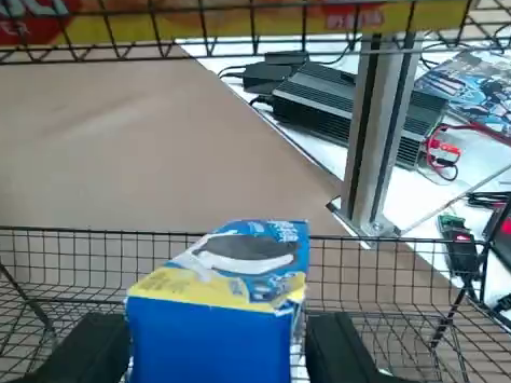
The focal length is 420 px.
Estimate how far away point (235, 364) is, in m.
0.132
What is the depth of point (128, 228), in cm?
54.5
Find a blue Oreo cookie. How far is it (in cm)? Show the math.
Pixel: (210, 373)
Opposite edges: (131, 333), (293, 335)
Size in the image = √((293 - 131)² + (335 - 333)²) = 162 px
Actual size ≈ 5.2 cm
Distance = focal length × actual size / size in the image = 420 × 5.2 / 162 = 13.5 cm
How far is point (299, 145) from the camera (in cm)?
64.5
